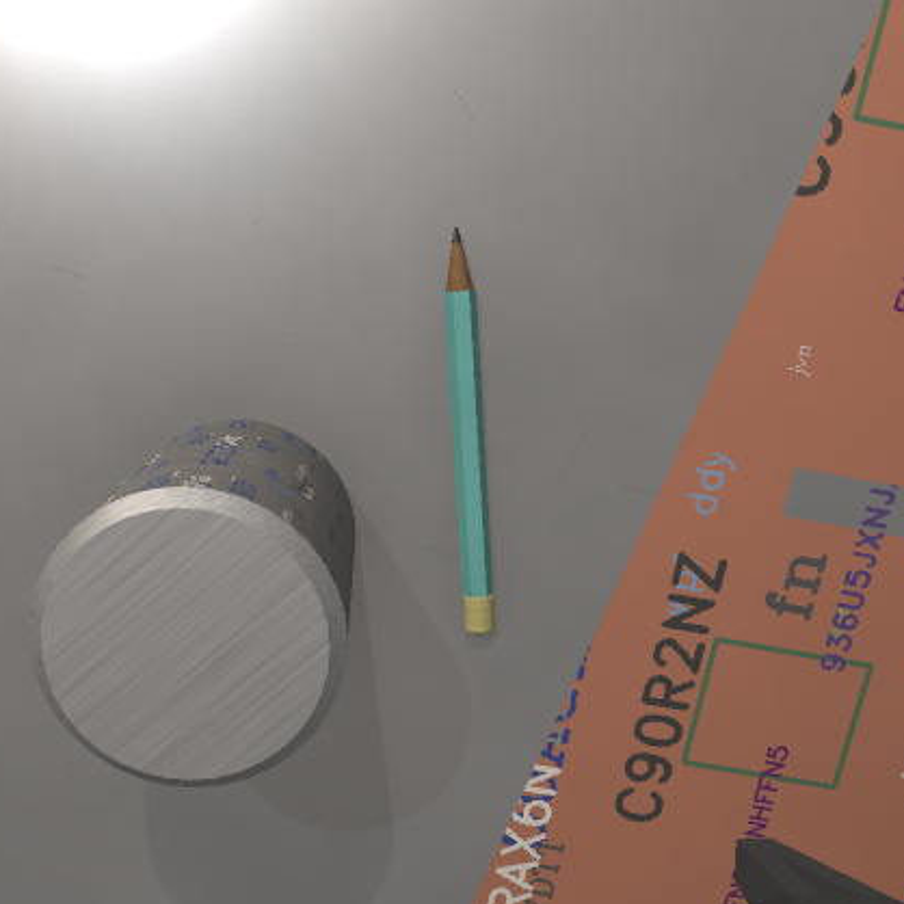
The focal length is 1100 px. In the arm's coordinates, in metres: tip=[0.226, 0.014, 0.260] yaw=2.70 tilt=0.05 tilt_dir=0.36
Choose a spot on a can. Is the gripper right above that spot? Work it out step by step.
Can: at (202, 608)
Spot straight below the gripper: (365, 514)
Offset right in the image ≈ -0.035 m
Offset up in the image ≈ 0.004 m
Image right, in the arm's axes = (cos(yaw), sin(yaw)) = (cos(2.70), sin(2.70)) = (-0.904, 0.427)
Image up, in the arm's axes = (-sin(yaw), cos(yaw)) = (-0.427, -0.904)
Move = offset right × image right + offset up × image up = -0.035 × (-0.904, 0.427) + 0.004 × (-0.427, -0.904) = (0.030, -0.019) m
New position = tip + move = (0.226, 0.014) + (0.030, -0.019) = (0.256, -0.005) m
Distance to move = √(0.030² + (-0.019)²) = 0.036 m
Lined up (within 0.02 m)? 0.036 ≥ 0.02, so no
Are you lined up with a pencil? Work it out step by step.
Pencil: at (468, 442)
Spot straight below the gripper: (365, 514)
Offset right in the image ≈ 0.033 m
Offset up in the image ≈ 0.026 m
Image right, in the arm's axes = (cos(yaw), sin(yaw)) = (cos(2.70), sin(2.70)) = (-0.904, 0.427)
Image up, in the arm's axes = (-sin(yaw), cos(yaw)) = (-0.427, -0.904)
Move = offset right × image right + offset up × image up = 0.033 × (-0.904, 0.427) + 0.026 × (-0.427, -0.904) = (-0.041, -0.009) m
New position = tip + move = (0.226, 0.014) + (-0.041, -0.009) = (0.185, 0.005) m
Distance to move = √((-0.041)² + (-0.009)²) = 0.042 m
Lined up (within 0.02 m)? 0.042 ≥ 0.02, so no
